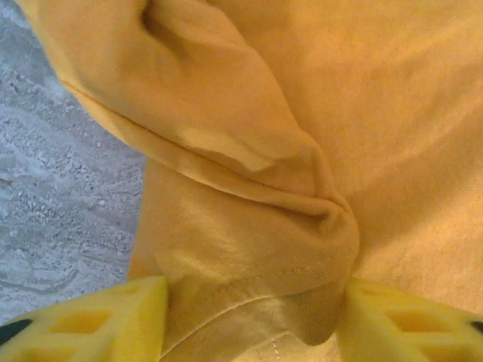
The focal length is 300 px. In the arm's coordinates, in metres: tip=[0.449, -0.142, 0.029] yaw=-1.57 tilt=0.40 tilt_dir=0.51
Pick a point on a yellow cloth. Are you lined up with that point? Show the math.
Yellow cloth: pixel (244, 98)
Spot straight below the gripper: (249, 292)
Error right in the picture ≈ 0.000 m
Error up in the picture ≈ 0.059 m
Picture right, in the arm's axes = (cos(yaw), sin(yaw)) = (cos(-1.57), sin(-1.57)) = (0.001, -1.000)
Picture up, in the arm's axes = (-sin(yaw), cos(yaw)) = (1.000, 0.001)
Move = error right × picture right + error up × picture up = 0.000 × (0.001, -1.000) + 0.059 × (1.000, 0.001) = (0.059, 0.000) m
Goal = tip + move = (0.449, -0.142) + (0.059, 0.000) = (0.508, -0.142) m
Distance to move = √(0.059² + 0.000²) = 0.059 m
Lined up (within 0.02 m)? 0.059 ≥ 0.02, so no
